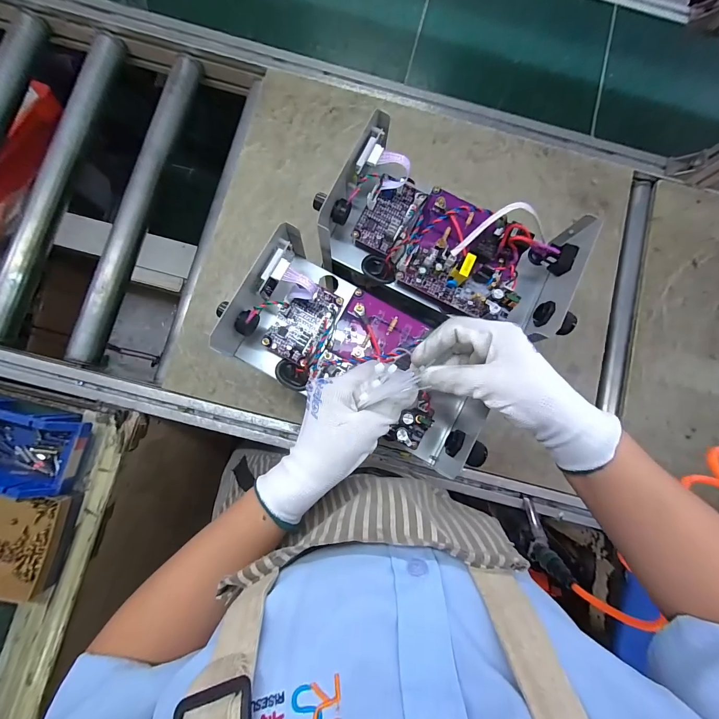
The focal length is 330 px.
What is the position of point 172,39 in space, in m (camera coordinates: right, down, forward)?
(-0.355, -0.610, 0.635)

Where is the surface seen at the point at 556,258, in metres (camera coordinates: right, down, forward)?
(0.223, -0.114, 0.377)

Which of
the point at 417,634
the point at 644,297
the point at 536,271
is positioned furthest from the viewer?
the point at 644,297

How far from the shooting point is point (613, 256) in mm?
603

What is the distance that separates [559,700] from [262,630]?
15.2 centimetres

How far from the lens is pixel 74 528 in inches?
19.06

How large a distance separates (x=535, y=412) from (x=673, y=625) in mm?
180

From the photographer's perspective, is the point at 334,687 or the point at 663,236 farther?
the point at 663,236

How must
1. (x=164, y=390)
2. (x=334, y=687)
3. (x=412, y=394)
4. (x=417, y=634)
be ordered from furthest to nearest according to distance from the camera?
(x=164, y=390), (x=412, y=394), (x=417, y=634), (x=334, y=687)

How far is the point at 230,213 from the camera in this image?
0.576 meters

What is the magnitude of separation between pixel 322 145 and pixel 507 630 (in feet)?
2.257

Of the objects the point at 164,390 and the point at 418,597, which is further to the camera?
the point at 164,390

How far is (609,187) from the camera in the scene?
0.609m

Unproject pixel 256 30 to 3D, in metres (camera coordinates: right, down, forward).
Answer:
(-0.197, -0.630, 0.638)

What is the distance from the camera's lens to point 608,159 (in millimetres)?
618

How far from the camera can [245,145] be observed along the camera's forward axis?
0.595 metres

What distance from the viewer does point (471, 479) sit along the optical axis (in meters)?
0.548

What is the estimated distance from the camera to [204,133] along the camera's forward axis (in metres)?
1.454

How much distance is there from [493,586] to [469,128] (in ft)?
2.330

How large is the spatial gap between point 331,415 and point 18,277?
676 millimetres

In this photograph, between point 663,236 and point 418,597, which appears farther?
point 663,236

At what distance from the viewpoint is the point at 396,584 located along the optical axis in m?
0.197

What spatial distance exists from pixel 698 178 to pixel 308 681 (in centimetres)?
92.0
